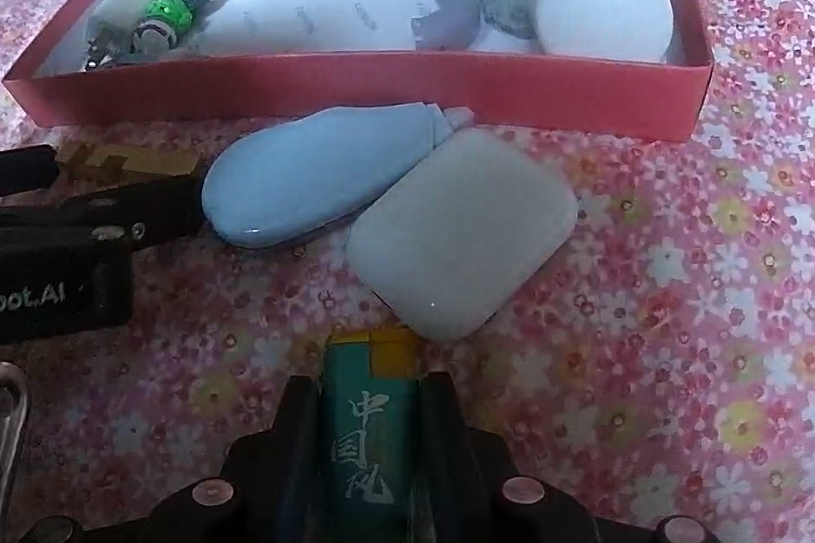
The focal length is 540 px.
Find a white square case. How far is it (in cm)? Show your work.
Pixel: (461, 232)
Opposite edges: (406, 173), (520, 288)
Size in pixels = sqrt((520 - 406)**2 + (288 - 173)**2) = 162 px
True size ~ 4.2 cm
Distance from the camera = focal length * true size / size in pixels = 540 * 4.2 / 162 = 14.0 cm
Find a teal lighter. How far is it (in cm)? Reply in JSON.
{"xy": [370, 470], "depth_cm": 10.3}
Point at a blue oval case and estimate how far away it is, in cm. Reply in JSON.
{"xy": [305, 184], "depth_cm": 15.4}
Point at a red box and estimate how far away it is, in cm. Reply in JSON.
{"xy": [374, 88], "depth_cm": 16.0}
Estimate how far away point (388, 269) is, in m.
0.133
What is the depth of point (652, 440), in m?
0.112
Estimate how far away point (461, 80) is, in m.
0.149
